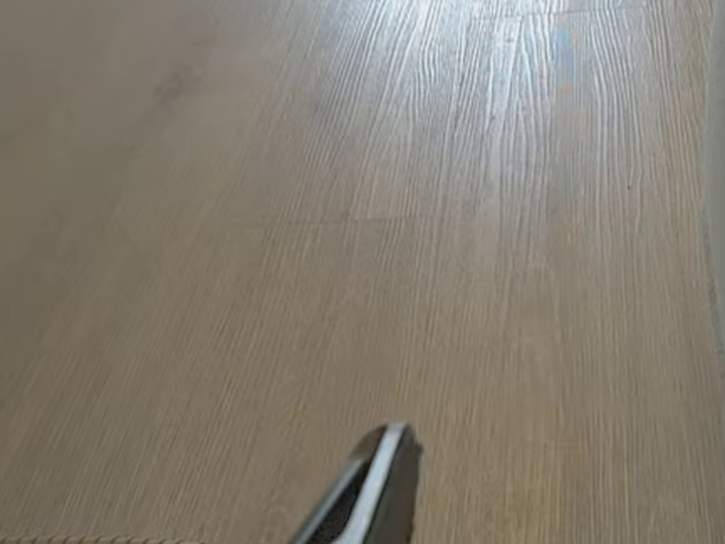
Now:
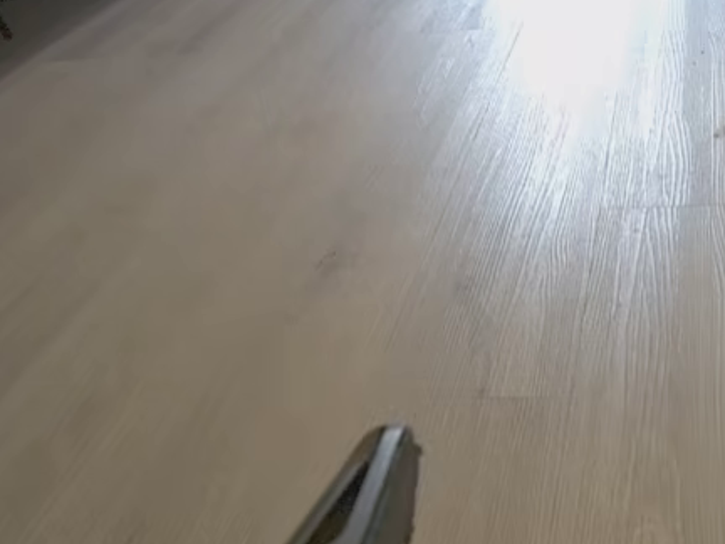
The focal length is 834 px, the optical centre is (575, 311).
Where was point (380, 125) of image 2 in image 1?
out of view
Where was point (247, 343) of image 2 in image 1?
[82, 180]
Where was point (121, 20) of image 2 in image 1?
out of view
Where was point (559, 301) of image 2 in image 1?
[428, 117]
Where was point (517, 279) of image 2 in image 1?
[382, 97]
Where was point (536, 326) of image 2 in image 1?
[403, 144]
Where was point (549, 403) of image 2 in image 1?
[419, 222]
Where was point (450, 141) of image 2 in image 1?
out of view
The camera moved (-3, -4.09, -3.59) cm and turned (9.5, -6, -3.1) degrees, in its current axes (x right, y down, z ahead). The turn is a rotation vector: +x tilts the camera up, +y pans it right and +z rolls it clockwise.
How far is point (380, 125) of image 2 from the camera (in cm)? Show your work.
In image 1: out of view, so can't triangulate
Depth ~ 113.6 cm
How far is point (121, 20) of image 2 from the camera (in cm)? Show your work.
In image 1: out of view, so can't triangulate
Depth ~ 165.2 cm
